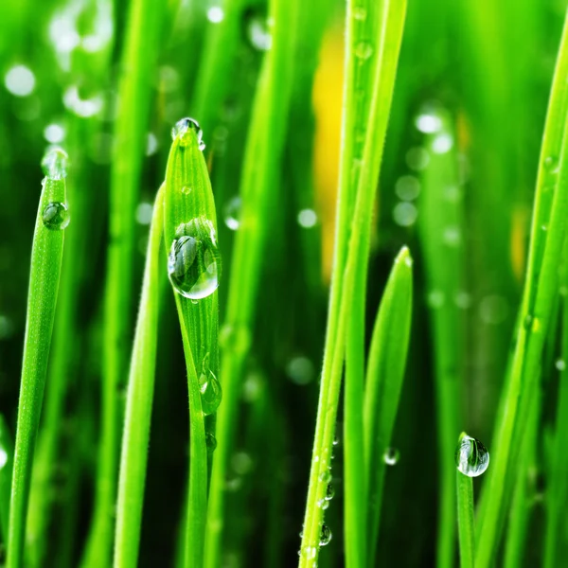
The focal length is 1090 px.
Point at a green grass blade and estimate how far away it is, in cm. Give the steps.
Location: (445, 309)
Edge pixels: (441, 112), (449, 566)
Apparent size = √((449 − 441)² + (566 − 112)²) = 454 px
True size ≈ 3.5 cm
Distance from the camera = focal length × true size ÷ apparent size = 1090 × 3.5 ÷ 454 = 8.4 cm
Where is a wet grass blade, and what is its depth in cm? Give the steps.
Location: (37, 339)
Edge pixels: (11, 566), (57, 149)
Apparent size = √((57 − 11)² + (566 − 149)²) = 420 px
True size ≈ 2.2 cm
Distance from the camera = focal length × true size ÷ apparent size = 1090 × 2.2 ÷ 420 = 5.7 cm
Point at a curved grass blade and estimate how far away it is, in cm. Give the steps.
Location: (140, 403)
Edge pixels: (123, 565), (163, 185)
Apparent size = √((163 − 123)² + (565 − 185)²) = 382 px
True size ≈ 2.1 cm
Distance from the camera = focal length × true size ÷ apparent size = 1090 × 2.1 ÷ 382 = 6.0 cm
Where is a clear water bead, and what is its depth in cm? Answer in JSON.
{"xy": [194, 259], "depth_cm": 5.5}
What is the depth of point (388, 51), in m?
0.057
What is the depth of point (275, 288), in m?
0.093
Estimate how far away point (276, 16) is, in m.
0.066
